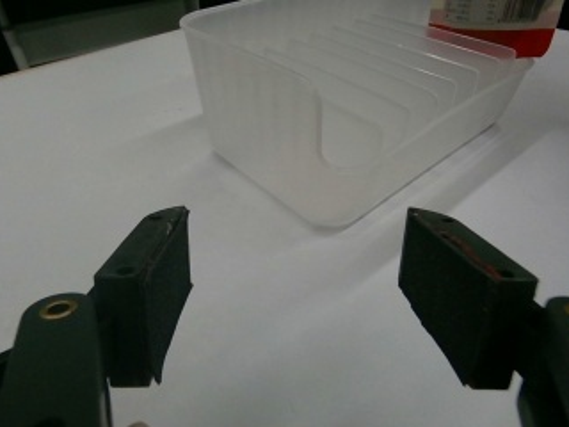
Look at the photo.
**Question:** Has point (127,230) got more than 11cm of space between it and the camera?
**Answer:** Yes

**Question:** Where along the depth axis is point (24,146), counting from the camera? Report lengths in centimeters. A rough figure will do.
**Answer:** Around 29cm

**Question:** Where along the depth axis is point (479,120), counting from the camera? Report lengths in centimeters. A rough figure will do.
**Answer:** Around 29cm

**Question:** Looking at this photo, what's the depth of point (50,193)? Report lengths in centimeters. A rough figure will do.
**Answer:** Around 25cm

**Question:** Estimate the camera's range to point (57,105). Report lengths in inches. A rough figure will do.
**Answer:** Around 13in

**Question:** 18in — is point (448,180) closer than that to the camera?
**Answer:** Yes

